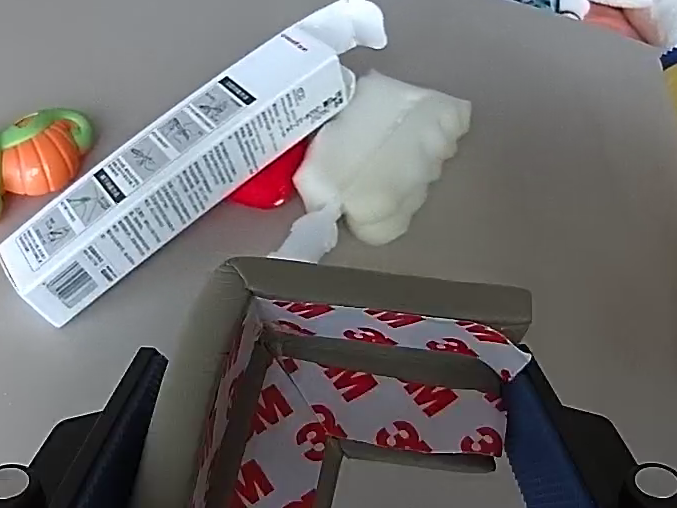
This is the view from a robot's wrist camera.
**If only the left half of the picture were kept, would the green-and-orange turtle toy be cropped out?**
No.

**To slide the green-and-orange turtle toy to the horizontal centre of the photo, which way should it move, right or left?**
Right.

